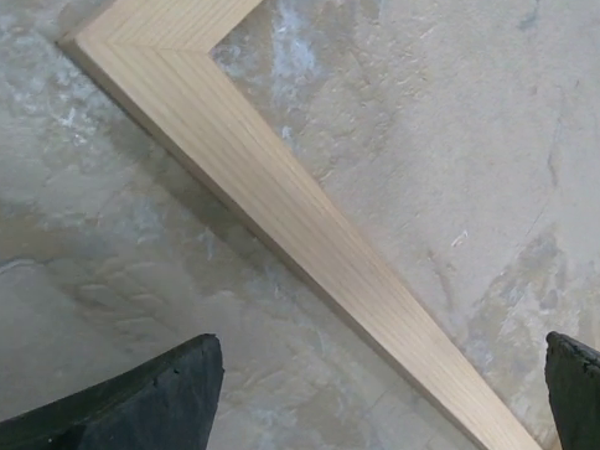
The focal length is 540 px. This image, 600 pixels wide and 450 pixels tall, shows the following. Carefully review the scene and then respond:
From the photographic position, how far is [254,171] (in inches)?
5.68

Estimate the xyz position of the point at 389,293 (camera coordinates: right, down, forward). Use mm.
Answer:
(31, 24, 183)

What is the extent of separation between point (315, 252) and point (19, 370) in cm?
8.2

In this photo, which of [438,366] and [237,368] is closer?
[237,368]

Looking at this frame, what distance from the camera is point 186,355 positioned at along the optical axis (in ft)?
0.416

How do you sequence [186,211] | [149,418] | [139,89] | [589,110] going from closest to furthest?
1. [149,418]
2. [139,89]
3. [186,211]
4. [589,110]

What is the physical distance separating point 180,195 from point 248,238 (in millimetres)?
25

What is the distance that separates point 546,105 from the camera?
22.4cm

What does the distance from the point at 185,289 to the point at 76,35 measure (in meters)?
0.072

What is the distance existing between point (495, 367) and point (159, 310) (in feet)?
0.553

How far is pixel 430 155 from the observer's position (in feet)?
0.650

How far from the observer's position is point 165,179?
15.3cm

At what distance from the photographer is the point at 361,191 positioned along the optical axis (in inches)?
7.32

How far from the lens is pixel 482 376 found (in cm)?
24.7

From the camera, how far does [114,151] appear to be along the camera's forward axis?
5.73 inches

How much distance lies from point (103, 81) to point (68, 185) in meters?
0.030

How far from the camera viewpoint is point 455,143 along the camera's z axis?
20.3 cm

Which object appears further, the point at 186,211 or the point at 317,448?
the point at 317,448

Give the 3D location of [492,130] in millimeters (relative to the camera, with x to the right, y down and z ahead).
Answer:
(78, -39, 211)

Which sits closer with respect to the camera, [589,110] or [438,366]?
[438,366]

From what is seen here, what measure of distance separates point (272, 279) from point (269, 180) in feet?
0.135

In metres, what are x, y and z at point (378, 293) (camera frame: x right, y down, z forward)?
(0.027, 0.023, 0.180)

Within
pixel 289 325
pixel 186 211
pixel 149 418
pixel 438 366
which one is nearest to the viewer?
pixel 149 418
